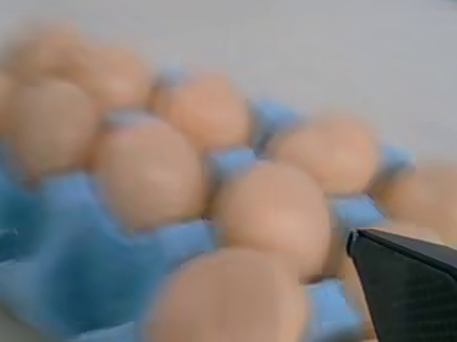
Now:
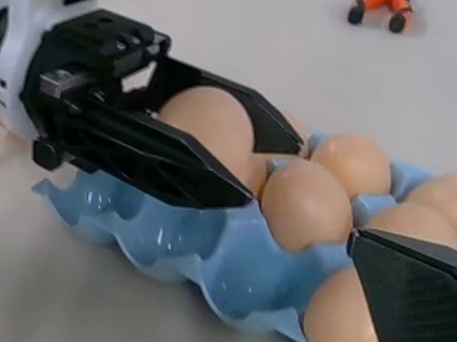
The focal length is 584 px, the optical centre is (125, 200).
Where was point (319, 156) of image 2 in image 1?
[164, 106]
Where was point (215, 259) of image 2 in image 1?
[41, 258]
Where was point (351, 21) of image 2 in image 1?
out of view
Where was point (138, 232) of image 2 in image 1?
out of view
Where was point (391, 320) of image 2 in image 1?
on the gripper
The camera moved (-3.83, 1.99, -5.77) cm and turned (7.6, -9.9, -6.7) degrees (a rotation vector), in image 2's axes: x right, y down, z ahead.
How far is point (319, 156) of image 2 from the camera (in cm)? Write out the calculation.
Match in image 1: (164, 106)
Lens distortion: small
Without the rotation = (164, 106) rotated by (-7.6, 9.9, 6.7) degrees = (273, 194)
Disparity in x = 273 − 319 = -46 px
Pixels from centre = 273 − 125 = 148 px
Depth = (focal length × move right − pixels from centre × move ahead) ÷ disparity = (584 × (-3.83) − 148 × (-5.77)) ÷ (-46) = (-2236.72 − (-853.96)) ÷ (-46) = -1382.76 ÷ (-46) = 30.1 cm
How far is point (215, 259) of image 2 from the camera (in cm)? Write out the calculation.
Match in image 1: (41, 258)
Lens distortion: small
Without the rotation = (41, 258) rotated by (-7.6, 9.9, 6.7) degrees = (131, 332)
Disparity in x = 131 − 215 = -84 px
Pixels from centre = 131 − 125 = 6 px
Depth = (focal length × move right − pixels from centre × move ahead) ÷ disparity = (584 × (-3.83) − 6 × (-5.77)) ÷ (-84) = (-2236.72 − (-34.62)) ÷ (-84) = -2202.1 ÷ (-84) = 26.2 cm
